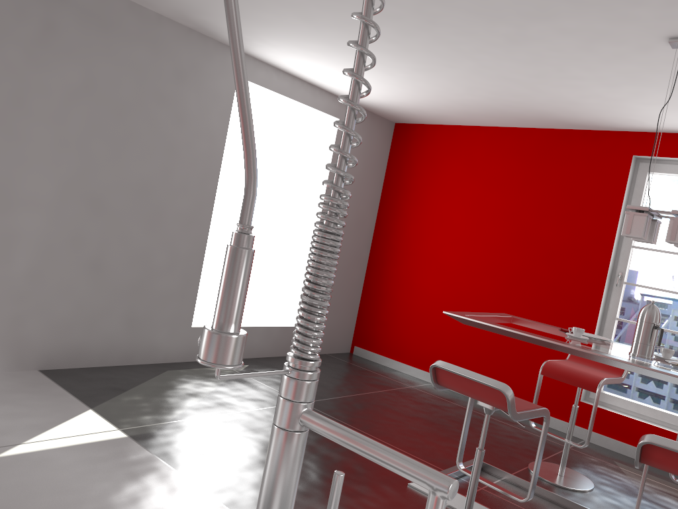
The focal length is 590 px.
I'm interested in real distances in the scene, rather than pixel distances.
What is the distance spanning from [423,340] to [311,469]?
2940 mm

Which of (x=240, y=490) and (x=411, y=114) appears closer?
(x=240, y=490)

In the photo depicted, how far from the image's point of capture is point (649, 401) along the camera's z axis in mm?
4740

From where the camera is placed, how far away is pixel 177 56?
4374 millimetres

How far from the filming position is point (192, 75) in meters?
4.49

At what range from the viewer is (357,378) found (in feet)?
18.0

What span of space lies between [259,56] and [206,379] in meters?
2.63

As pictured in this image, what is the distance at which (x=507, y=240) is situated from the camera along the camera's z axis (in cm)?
551

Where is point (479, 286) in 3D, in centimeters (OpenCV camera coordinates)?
(135, 31, 565)

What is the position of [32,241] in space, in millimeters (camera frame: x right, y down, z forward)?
(-1997, -84, 3830)

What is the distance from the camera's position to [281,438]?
0.63 meters

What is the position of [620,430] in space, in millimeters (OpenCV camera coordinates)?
(2276, 1420, 4743)

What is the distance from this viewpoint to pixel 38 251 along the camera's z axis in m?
3.87

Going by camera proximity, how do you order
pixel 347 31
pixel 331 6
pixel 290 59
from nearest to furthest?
pixel 331 6, pixel 347 31, pixel 290 59

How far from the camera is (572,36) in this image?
3.19 m

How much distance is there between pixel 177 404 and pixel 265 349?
177 cm

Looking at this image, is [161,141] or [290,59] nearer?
[161,141]

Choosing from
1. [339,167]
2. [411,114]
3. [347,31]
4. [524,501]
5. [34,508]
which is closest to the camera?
[339,167]

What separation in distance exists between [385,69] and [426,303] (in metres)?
2.49

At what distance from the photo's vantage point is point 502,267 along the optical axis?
551 cm

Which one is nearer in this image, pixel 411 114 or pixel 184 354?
pixel 184 354

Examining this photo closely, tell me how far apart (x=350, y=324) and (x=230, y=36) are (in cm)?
609

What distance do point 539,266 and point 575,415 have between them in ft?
5.65
